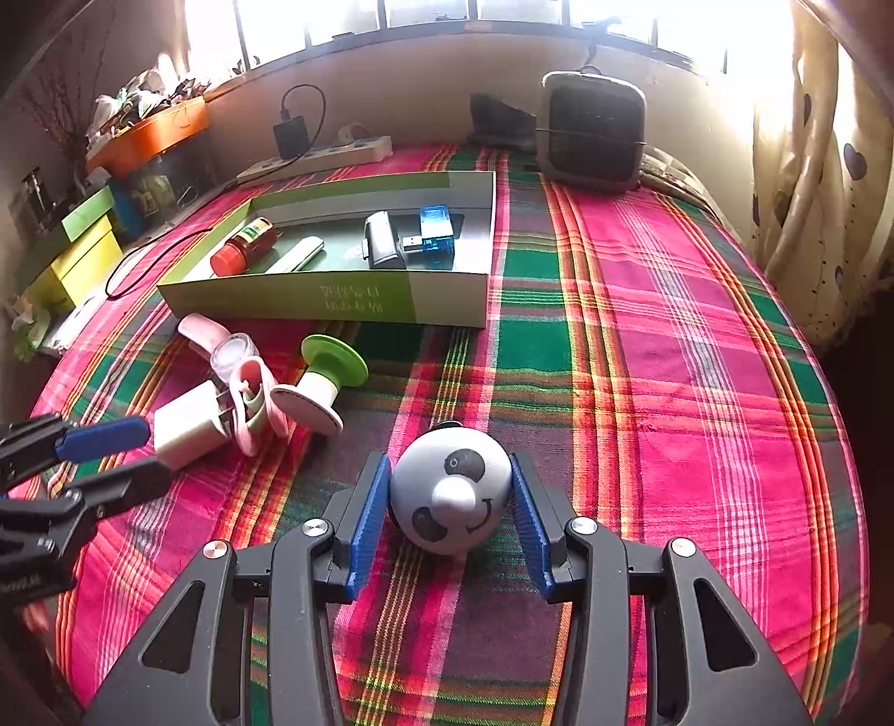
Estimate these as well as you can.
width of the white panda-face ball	1.5 in
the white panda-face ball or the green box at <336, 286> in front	the white panda-face ball
